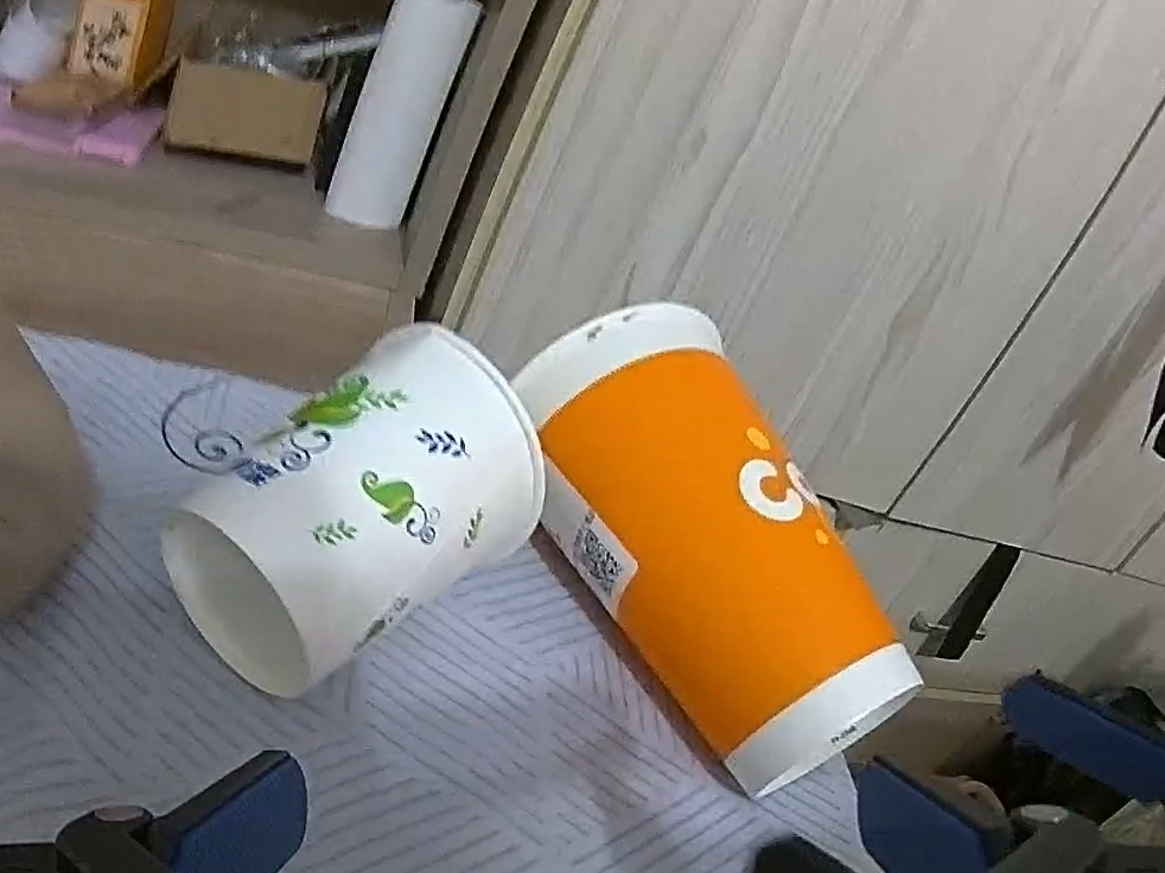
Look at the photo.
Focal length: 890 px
If the photo were mistakenly rotated 180 degrees and then flipped left-to-right, which side of centre would the white cup be on, left or right?
a. right b. left
Answer:
b
If this photo were rotated a quarter turn anticlockwise, which part would the white cup end up in, bottom or top?
a. top b. bottom
Answer:
b
